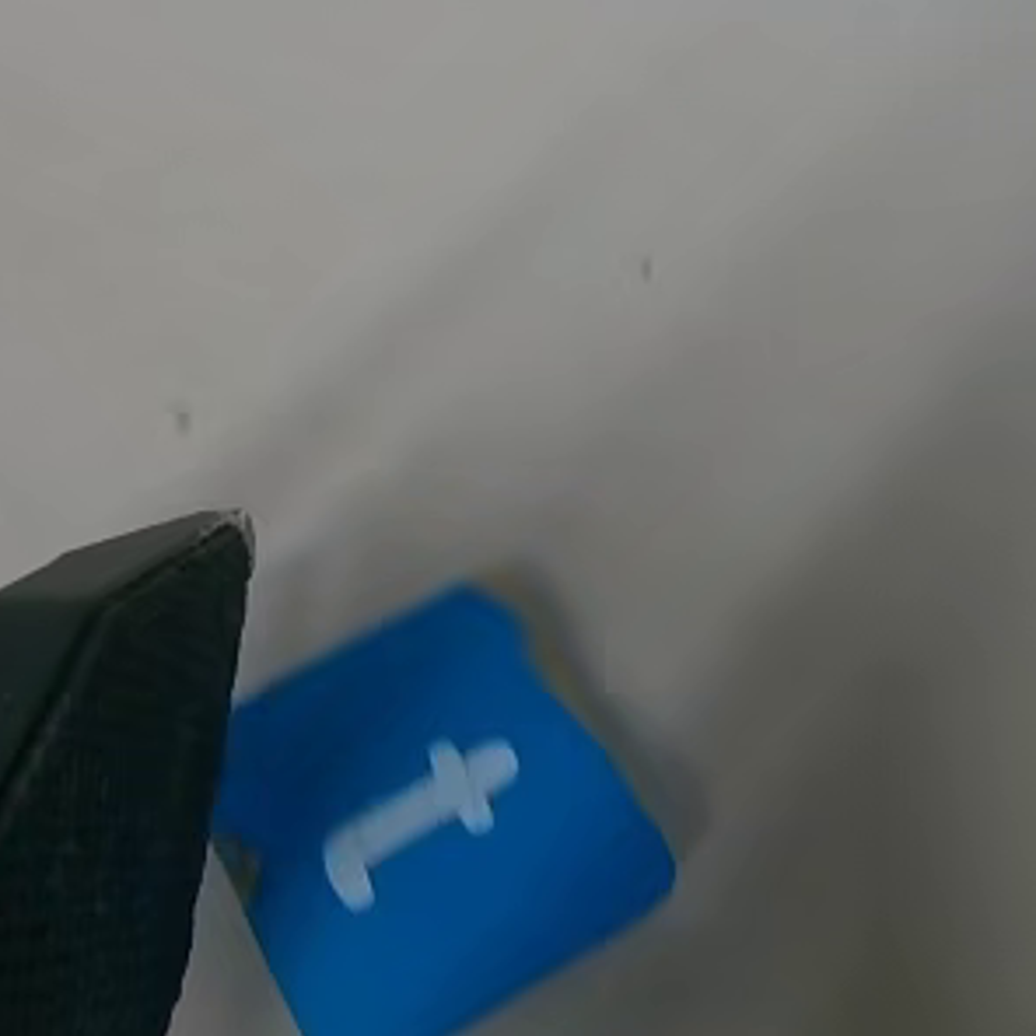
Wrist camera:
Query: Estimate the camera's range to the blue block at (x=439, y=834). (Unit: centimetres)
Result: Estimated at 11 centimetres.
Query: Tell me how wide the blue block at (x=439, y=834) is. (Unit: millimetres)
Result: 29 millimetres
